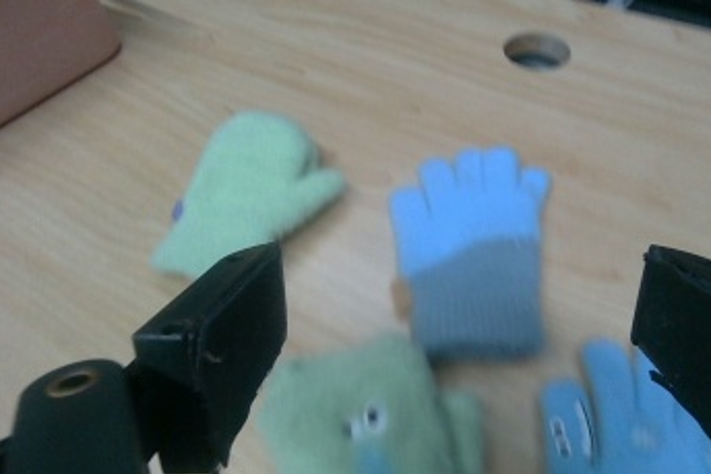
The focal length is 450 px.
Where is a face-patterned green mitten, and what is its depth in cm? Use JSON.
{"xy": [261, 187], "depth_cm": 23.8}
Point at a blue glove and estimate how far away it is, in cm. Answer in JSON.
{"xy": [629, 448], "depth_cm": 17.1}
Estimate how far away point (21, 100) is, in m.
0.309
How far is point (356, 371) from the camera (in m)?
0.176
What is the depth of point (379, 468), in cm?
15.9
